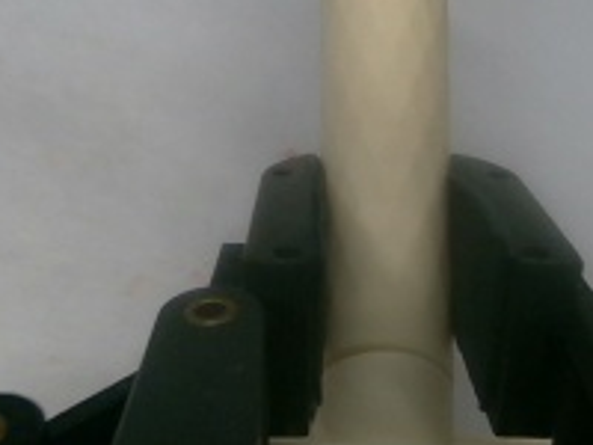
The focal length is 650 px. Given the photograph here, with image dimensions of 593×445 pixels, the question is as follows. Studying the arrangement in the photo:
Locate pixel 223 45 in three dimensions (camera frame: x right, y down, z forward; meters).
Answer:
(-0.020, -0.050, 0.181)

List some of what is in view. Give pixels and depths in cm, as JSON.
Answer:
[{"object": "handle", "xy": [383, 16], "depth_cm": 9.6}]

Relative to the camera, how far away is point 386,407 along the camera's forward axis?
8.6 cm

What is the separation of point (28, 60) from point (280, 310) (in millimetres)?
140

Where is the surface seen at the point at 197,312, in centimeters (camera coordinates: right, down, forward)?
(-1.1, 1.0, 7.4)

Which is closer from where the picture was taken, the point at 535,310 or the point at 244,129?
the point at 535,310

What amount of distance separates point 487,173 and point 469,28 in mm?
96

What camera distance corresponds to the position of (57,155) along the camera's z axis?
6.59 inches

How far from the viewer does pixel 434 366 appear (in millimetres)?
91

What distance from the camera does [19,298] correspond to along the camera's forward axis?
0.489 feet

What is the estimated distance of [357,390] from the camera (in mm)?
88

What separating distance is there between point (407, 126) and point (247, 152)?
75 mm

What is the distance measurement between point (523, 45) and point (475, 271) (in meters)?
0.111

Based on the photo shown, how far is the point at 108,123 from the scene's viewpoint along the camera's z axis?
0.171 m

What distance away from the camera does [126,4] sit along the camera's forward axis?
192mm

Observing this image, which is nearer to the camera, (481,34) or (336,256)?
(336,256)

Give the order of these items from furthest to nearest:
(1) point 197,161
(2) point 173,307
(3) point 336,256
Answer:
(1) point 197,161 > (3) point 336,256 > (2) point 173,307

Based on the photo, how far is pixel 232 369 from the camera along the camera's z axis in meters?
0.064
